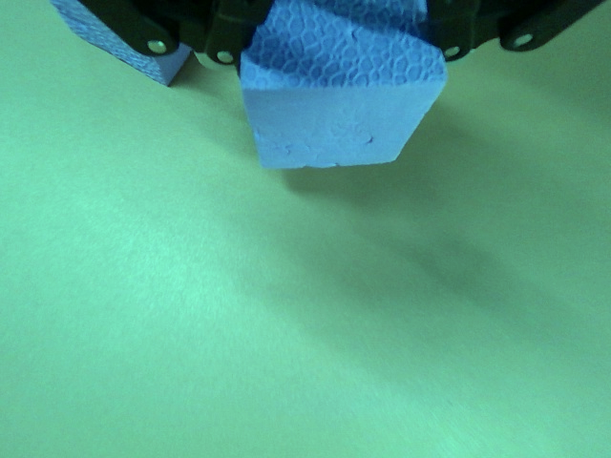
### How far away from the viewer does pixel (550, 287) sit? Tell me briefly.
Looks like 19.1 cm.

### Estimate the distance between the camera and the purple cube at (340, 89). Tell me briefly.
That's 10.5 cm.

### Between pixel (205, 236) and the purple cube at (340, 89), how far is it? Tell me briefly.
Approximately 11.0 cm.

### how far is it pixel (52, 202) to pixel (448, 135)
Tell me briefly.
About 21.0 cm, straight-line.

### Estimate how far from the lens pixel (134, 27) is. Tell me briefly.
Looks like 9.7 cm.

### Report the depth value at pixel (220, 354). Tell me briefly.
17.6 cm, roughly.

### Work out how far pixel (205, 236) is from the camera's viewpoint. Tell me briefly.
Estimated at 18.6 cm.

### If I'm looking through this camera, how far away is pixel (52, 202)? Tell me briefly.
Pixel (52, 202) sits about 18.4 cm away.

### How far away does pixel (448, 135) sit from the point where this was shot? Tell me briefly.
20.2 cm or so.

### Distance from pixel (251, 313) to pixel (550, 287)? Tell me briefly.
The distance is about 15.5 cm.

